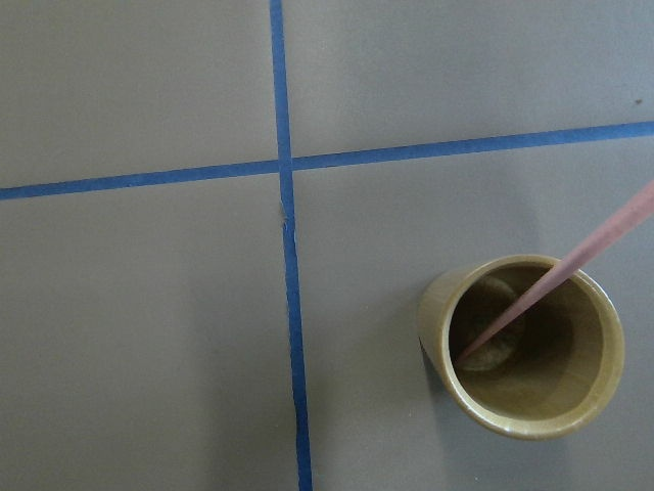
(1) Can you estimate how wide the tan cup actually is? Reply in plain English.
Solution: About 8.5 centimeters across.
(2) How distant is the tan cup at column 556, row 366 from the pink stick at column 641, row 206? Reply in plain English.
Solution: About 12.9 centimeters.
